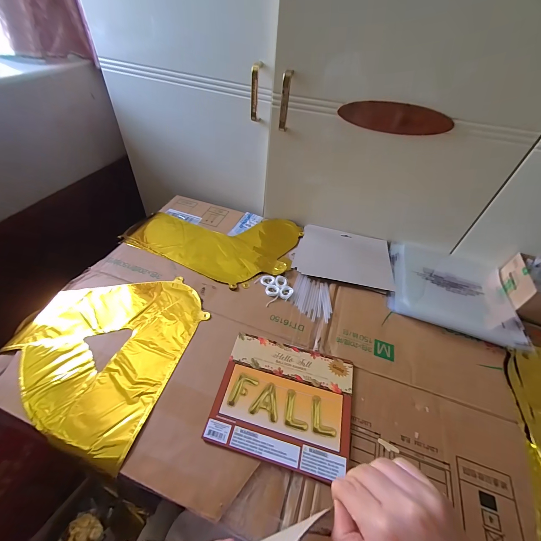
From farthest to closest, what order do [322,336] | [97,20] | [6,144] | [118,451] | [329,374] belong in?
[6,144] → [97,20] → [322,336] → [329,374] → [118,451]

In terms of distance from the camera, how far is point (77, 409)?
38.0 cm

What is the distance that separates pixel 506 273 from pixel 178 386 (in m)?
0.710

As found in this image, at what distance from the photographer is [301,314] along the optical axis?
0.518 meters

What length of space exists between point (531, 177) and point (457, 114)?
0.703ft

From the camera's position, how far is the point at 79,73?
91.8cm

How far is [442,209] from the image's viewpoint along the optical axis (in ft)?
2.034

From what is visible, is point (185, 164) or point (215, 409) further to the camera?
point (185, 164)

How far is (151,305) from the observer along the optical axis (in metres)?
0.502

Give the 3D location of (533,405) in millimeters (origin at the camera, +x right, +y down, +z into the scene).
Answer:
(409, 211, 443)

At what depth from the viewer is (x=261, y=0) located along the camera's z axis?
31.03 inches

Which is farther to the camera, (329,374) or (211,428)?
(329,374)

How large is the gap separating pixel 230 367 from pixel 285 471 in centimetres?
15.4

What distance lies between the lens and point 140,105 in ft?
2.688

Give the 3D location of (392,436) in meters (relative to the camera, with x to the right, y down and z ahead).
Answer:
(0.171, 0.236, 0.393)

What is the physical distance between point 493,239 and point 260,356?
56.9cm

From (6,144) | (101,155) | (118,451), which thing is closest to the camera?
(118,451)

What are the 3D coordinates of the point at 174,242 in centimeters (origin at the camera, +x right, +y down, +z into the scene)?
(-23.2, -6.7, 63.7)

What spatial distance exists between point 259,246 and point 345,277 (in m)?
0.208

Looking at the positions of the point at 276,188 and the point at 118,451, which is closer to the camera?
the point at 118,451

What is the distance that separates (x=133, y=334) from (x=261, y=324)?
0.224 metres

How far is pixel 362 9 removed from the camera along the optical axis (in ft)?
1.815

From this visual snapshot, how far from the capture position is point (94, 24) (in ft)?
2.115
